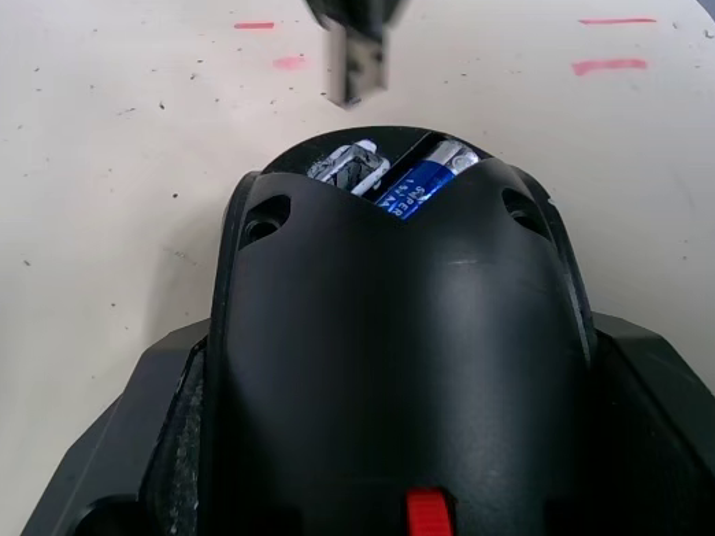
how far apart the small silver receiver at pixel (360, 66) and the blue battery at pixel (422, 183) approximately 2.3 cm
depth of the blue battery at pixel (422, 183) approximately 9.9 cm
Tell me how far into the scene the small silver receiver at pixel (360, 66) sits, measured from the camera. approximately 8.8 cm
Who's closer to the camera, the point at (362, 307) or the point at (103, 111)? the point at (362, 307)
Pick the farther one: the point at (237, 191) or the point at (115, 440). the point at (237, 191)
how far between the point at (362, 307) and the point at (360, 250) approximately 1.0 cm
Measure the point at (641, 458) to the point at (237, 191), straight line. approximately 7.5 cm
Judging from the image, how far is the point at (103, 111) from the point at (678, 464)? approximately 13.8 cm
